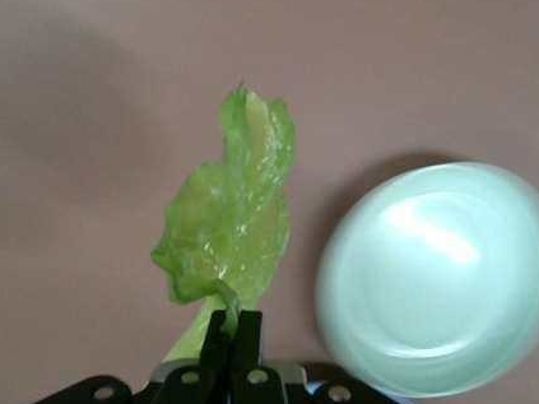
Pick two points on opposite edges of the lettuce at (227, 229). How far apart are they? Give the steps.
True span: about 4.2 cm
Opposite edges: (170, 204), (283, 254)
Span in pixels = sqrt((283 - 170)^2 + (254 - 204)^2) = 124 px
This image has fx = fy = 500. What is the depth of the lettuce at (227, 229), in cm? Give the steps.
Distance = focal length * true span / span in pixels = 500 * 4.2 / 124 = 16.9 cm
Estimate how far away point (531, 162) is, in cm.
42.4
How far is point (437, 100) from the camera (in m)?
0.40
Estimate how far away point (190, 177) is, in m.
0.16
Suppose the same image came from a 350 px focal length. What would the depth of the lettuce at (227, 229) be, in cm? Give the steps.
Distance = focal length * true span / span in pixels = 350 * 4.2 / 124 = 11.9 cm
